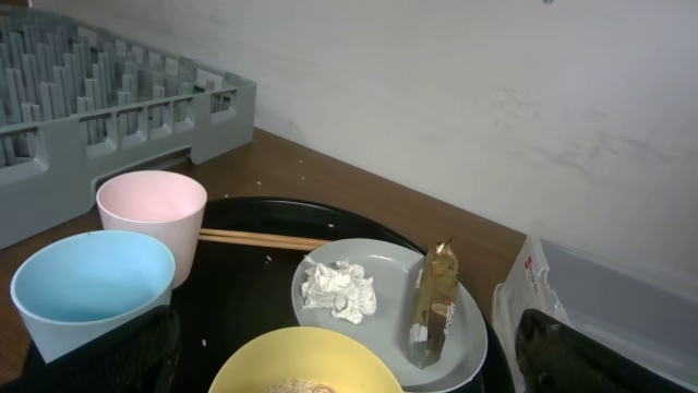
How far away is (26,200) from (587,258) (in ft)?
1.840

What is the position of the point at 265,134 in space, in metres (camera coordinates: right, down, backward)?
(-0.155, -0.117, -0.685)

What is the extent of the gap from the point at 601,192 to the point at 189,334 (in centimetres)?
58.8

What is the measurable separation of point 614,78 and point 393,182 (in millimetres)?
354

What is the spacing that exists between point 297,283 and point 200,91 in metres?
0.473

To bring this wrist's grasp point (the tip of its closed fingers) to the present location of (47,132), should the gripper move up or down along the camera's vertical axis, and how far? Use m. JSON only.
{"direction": "up", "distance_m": 0.089}

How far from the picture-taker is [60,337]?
0.174m

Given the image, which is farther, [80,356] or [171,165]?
[171,165]

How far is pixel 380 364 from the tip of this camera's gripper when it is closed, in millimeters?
157

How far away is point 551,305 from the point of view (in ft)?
0.906

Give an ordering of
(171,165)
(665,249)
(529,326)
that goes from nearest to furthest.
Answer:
(529,326) < (171,165) < (665,249)

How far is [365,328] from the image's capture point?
32.0 centimetres

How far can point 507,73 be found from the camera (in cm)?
52.8

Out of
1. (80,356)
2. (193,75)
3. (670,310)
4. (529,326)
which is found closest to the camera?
(80,356)

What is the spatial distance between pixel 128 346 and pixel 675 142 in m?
0.658

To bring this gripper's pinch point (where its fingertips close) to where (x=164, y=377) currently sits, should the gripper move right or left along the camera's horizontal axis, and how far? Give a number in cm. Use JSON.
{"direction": "left", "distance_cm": 4.5}

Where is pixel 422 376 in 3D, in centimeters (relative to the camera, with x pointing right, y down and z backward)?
(6.3, 14.8, -28.9)

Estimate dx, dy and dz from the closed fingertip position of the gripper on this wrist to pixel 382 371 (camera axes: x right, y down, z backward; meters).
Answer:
(0.024, 0.079, -0.134)

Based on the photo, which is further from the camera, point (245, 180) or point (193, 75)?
point (193, 75)

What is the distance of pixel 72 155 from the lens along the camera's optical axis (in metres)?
0.332

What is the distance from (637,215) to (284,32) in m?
0.647

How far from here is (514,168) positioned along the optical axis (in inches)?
22.44

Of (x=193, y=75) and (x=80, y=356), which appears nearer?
(x=80, y=356)

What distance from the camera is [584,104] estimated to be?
50.7 cm

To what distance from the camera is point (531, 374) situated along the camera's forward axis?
8.7 cm

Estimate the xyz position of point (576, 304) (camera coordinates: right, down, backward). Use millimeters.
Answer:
(271, 128, -413)

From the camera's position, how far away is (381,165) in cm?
65.0
